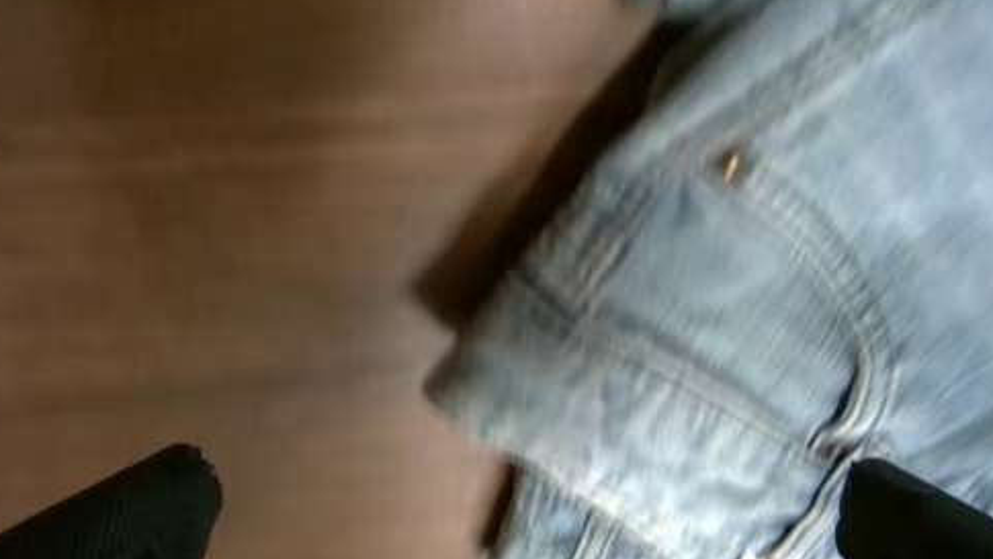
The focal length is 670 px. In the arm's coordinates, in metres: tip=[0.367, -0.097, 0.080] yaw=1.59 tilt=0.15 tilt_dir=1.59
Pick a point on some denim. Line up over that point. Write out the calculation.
Denim: pixel (850, 273)
Going straight down, the gripper lands at: (475, 228)
Error right in the image ≈ 0.108 m
Error up in the image ≈ -0.018 m
Image right, in the arm's axes = (cos(yaw), sin(yaw)) = (cos(1.59), sin(1.59)) = (-0.019, 1.000)
Image up, in the arm's axes = (-sin(yaw), cos(yaw)) = (-1.000, -0.019)
Move = error right × image right + error up × image up = 0.108 × (-0.019, 1.000) + (-0.018) × (-1.000, -0.019) = (0.016, 0.108) m
Goal = tip + move = (0.367, -0.097) + (0.016, 0.108) = (0.383, 0.011) m
Length of the move = √(0.016² + 0.108²) = 0.109 m
Lined up before the move (within 0.02 m)? 0.109 ≥ 0.02, so no
